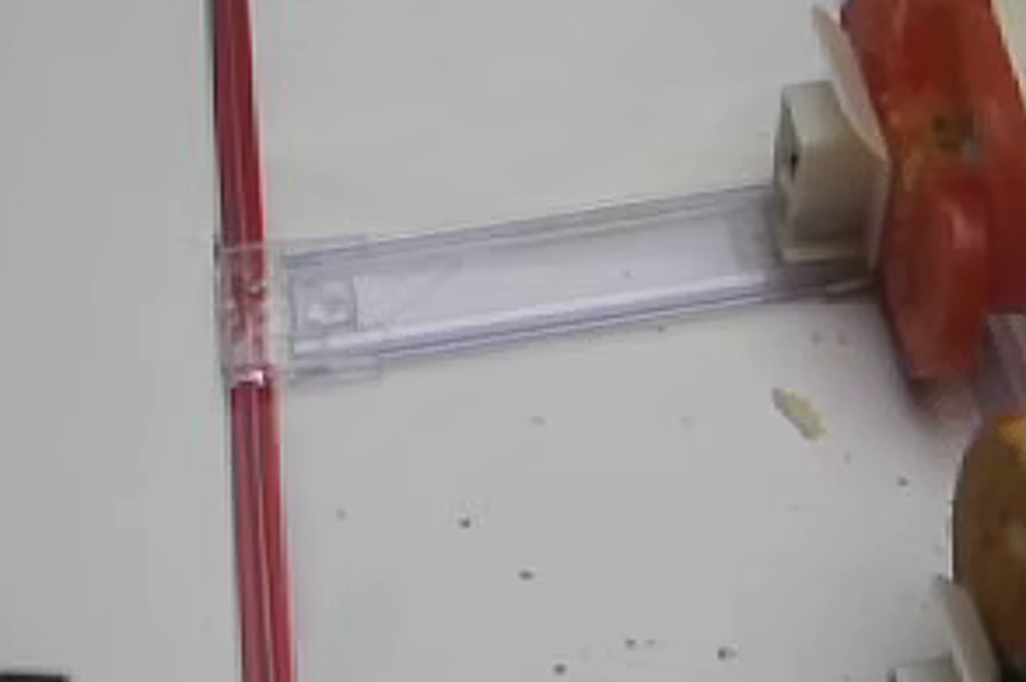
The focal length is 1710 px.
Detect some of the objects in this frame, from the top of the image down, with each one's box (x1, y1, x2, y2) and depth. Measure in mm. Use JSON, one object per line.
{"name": "red tomato slice", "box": [879, 164, 987, 381], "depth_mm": 352}
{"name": "clear plastic strip", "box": [224, 185, 868, 381], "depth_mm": 408}

